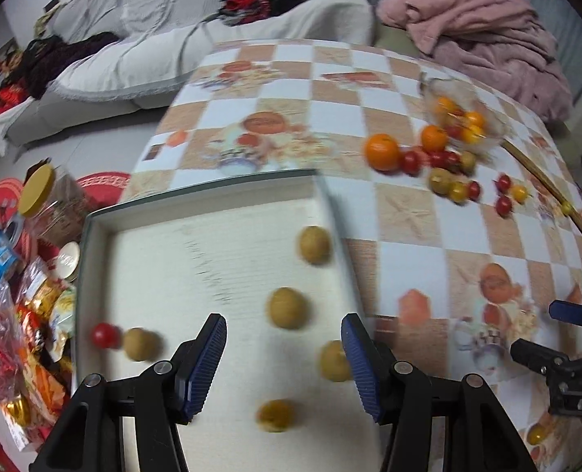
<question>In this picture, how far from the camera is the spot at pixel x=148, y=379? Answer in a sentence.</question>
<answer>The spot at pixel x=148, y=379 sits about 0.061 m away.</answer>
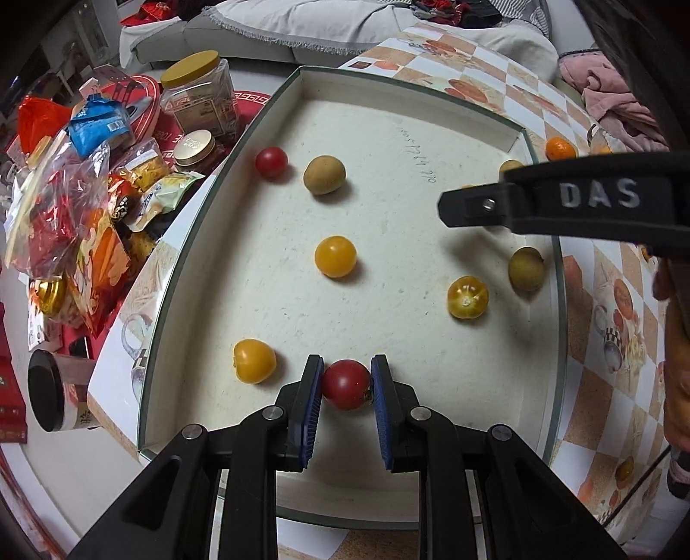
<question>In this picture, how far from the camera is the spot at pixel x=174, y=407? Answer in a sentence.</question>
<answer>The spot at pixel x=174, y=407 sits about 0.112 m away.</answer>
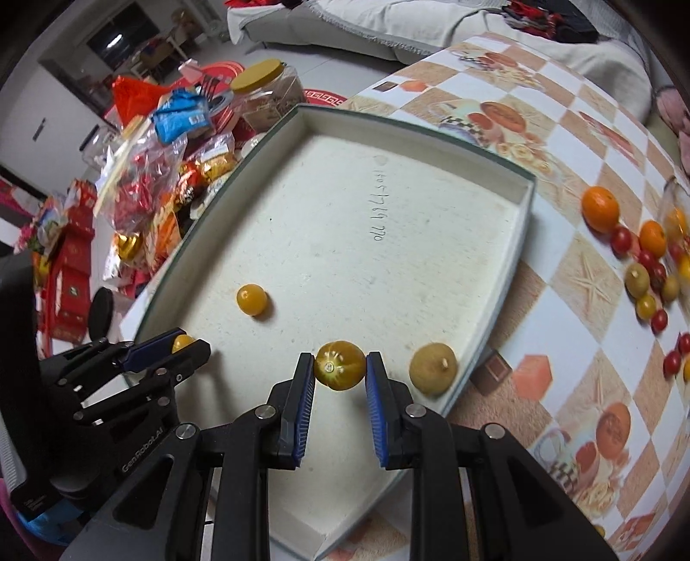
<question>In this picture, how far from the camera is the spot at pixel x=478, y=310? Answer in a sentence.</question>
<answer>The spot at pixel x=478, y=310 sits about 0.148 m away.</answer>
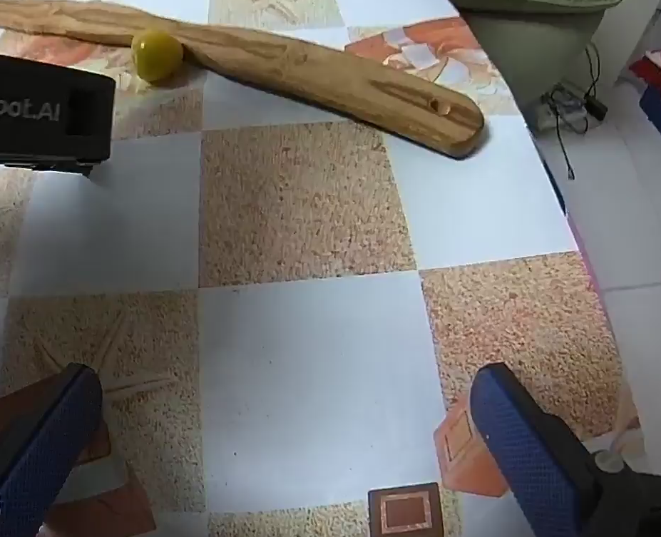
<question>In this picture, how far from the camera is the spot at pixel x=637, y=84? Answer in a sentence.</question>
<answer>The spot at pixel x=637, y=84 sits about 1.205 m away.</answer>
